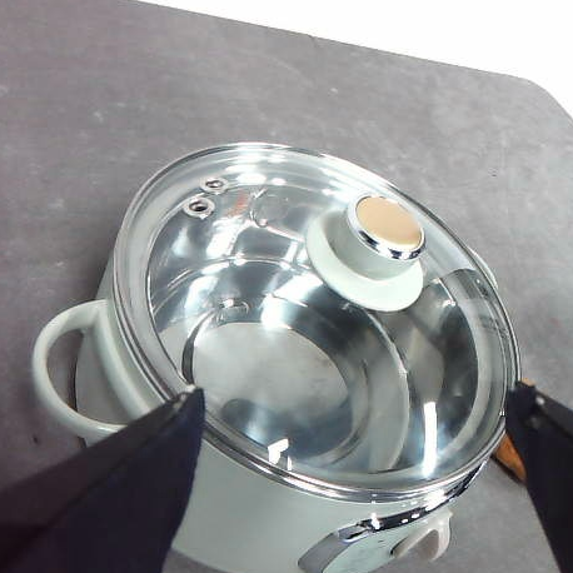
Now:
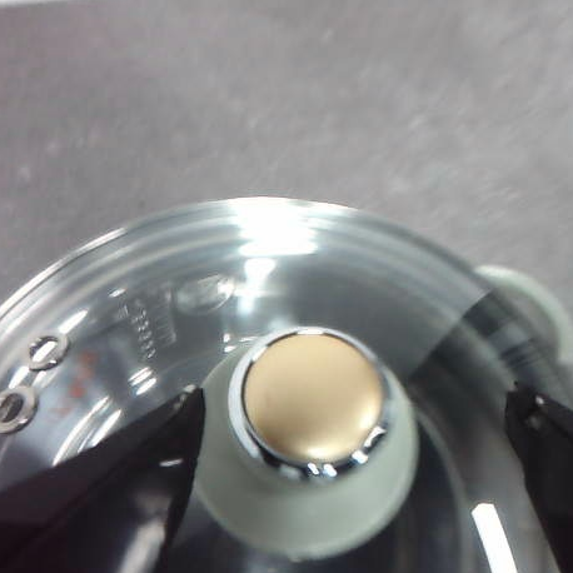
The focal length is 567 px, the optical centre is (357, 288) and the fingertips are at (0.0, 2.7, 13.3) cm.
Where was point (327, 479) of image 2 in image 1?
[391, 259]
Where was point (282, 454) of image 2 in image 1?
[373, 238]
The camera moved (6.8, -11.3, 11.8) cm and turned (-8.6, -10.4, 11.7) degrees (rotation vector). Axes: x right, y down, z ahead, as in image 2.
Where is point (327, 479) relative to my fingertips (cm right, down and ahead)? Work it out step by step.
Same point in image 1: (391, 259)
Lens distortion: small
Without the rotation = (391, 259) rotated by (8.6, 10.4, -11.7) degrees = (482, 153)
Disparity in y = 153 - 479 = -326 px
Pixels from centre = 153 - 288 = -135 px
Depth = (focal length * move down - pixels from centre * move ahead) / disparity = (567 * (-11.3) - (-135) * 11.8) / (-326) = (-6407.1 - (-1593)) / (-326) = -4814.1 / (-326) = 14.8 cm
Right of the camera = (x - centre x) * depth / focal length = (327 - 357) * 14.8 / 567 = -0.8 cm
Down from the camera = (y - centre y) * depth / focal length = (479 - 288) * 14.8 / 567 = 5.0 cm
From the fingertips = (right, down, depth) - fingertips = (-0.8, 5.0, 14.8) - (0.0, 2.7, 13.3) = (-0.8, 2.3, 1.5) cm
Would closing now pinch that exact spot? no
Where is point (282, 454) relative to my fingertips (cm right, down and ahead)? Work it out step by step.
Same point in image 1: (373, 238)
Lens distortion: small
Without the rotation = (373, 238) rotated by (8.6, 10.4, -11.7) degrees = (459, 136)
Disparity in y = 136 - 454 = -318 px
Pixels from centre = 136 - 288 = -152 px
Depth = (focal length * move down - pixels from centre * move ahead) / disparity = (567 * (-11.3) - (-152) * 11.8) / (-318) = (-6407.1 - (-1793.6)) / (-318) = -4613.5 / (-318) = 14.5 cm
Right of the camera = (x - centre x) * depth / focal length = (282 - 357) * 14.5 / 567 = -1.9 cm
Down from the camera = (y - centre y) * depth / focal length = (454 - 288) * 14.5 / 567 = 4.2 cm
From the fingertips = (right, down, depth) - fingertips = (-1.9, 4.2, 14.5) - (0.0, 2.7, 13.3) = (-1.9, 1.5, 1.2) cm
Would closing now pinch that exact spot? no
